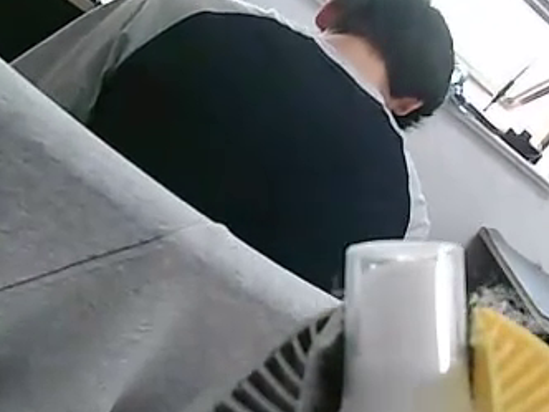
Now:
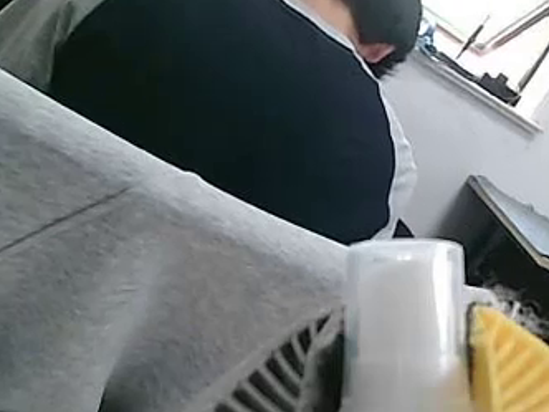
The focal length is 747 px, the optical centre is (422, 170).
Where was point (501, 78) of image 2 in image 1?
[525, 135]
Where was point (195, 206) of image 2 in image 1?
[220, 258]
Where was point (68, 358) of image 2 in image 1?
[80, 385]
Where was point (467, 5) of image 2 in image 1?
[502, 60]
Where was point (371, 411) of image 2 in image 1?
moved
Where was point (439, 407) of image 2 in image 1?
moved
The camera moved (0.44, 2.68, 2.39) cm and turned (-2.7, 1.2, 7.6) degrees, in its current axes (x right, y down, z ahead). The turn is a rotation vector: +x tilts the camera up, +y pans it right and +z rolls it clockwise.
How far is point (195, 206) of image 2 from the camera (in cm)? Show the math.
In image 1: (220, 258)
Lens distortion: small
Corrected for the turn = (220, 258) rotated by (2.7, -1.2, -7.6) degrees = (215, 250)
Shift in y = 250 - 206 = 44 px
Pixels from centre = 250 - 170 = 80 px
Depth = (focal length * move down - pixels from centre * move ahead) / shift = (747 * 2.68 - 80 * 2.39) / 44 = (2001.96 - 191.2) / 44 = 1810.76 / 44 = 41.2 cm
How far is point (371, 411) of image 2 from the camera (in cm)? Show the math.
In image 1: it moved, so can't triangulate
Depth by eye: about 11.2 cm
